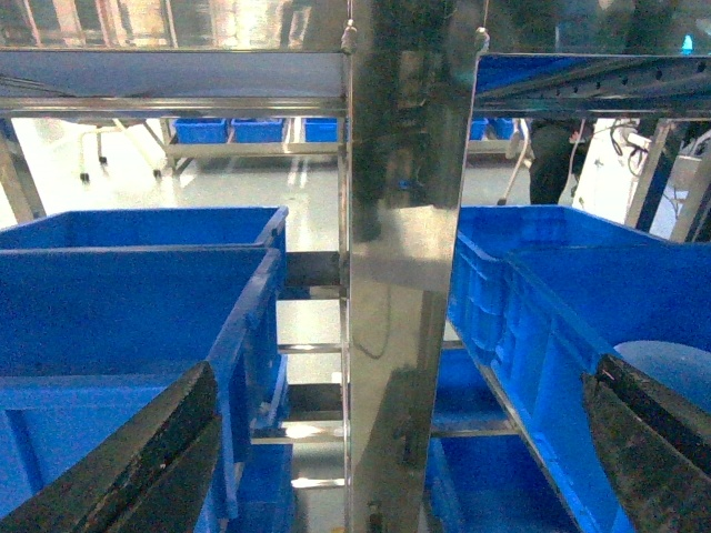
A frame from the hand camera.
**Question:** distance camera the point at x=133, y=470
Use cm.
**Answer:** ~7.0 cm.

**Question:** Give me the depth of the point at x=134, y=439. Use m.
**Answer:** ~0.074 m.

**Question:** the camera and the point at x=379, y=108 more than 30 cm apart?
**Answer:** No.

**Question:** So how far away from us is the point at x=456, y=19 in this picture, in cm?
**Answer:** ~12.2 cm.

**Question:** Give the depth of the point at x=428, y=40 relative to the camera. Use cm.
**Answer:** ~12.5 cm.

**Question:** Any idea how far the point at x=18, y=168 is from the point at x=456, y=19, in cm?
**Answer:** ~104.7 cm.

